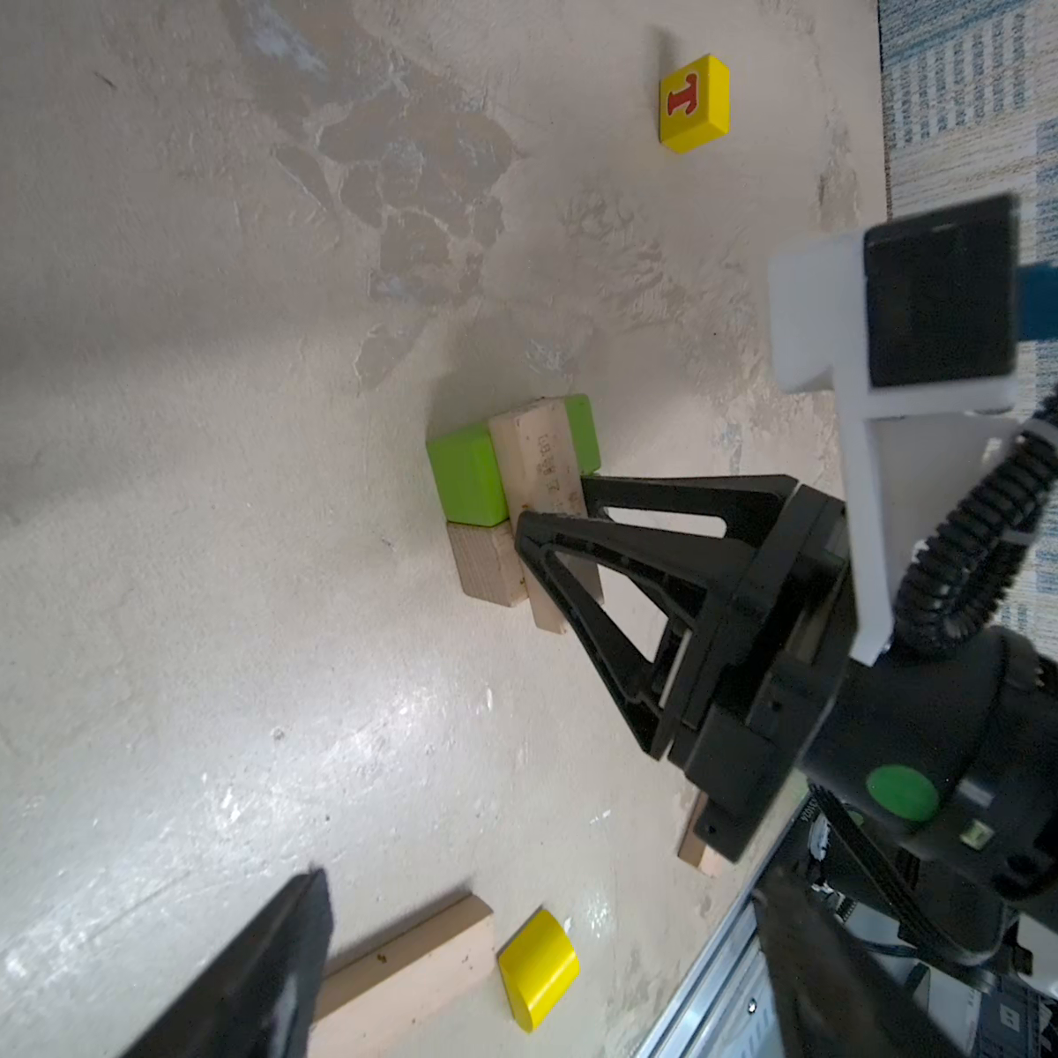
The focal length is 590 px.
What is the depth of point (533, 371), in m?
0.255
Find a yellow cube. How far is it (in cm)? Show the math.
Location: (693, 103)
Endpoints: (659, 104), (730, 104)
Span in pixels = 730 - 659 = 71 px
Physical span ≈ 3.5 cm
Distance from the camera = focal length * physical span / span in pixels = 590 * 3.5 / 71 = 29.1 cm
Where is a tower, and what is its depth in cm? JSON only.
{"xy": [539, 447], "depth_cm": 20.0}
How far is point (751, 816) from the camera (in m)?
0.144
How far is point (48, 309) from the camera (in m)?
0.146
